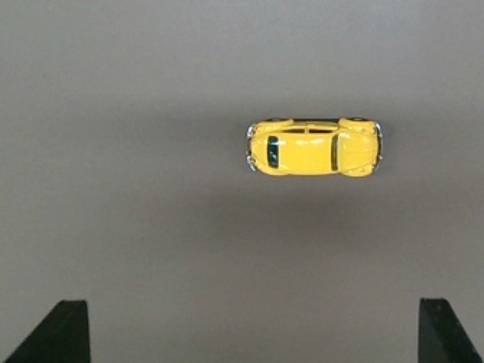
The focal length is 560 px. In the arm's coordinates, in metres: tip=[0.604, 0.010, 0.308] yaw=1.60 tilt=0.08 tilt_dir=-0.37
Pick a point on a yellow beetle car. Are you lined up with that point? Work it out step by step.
Yellow beetle car: at (283, 146)
Going straight down, the gripper lands at: (288, 121)
Gap right in the picture ~ -0.003 m
Gap up in the picture ~ -0.017 m
Picture right, in the arm's axes = (cos(yaw), sin(yaw)) = (cos(1.60), sin(1.60)) = (-0.029, 1.000)
Picture up, in the arm's axes = (-sin(yaw), cos(yaw)) = (-1.000, -0.029)
Move = gap right * picture right + gap up * picture up = -0.003 * (-0.029, 1.000) + (-0.017) * (-1.000, -0.029) = (0.017, -0.003) m
Target = tip + move = (0.604, 0.010) + (0.017, -0.003) = (0.621, 0.007) m
Distance to move = sqrt(0.017**2 + (-0.003)**2) = 0.017 m
Lined up (within 0.02 m)? 0.017 < 0.02, so yes
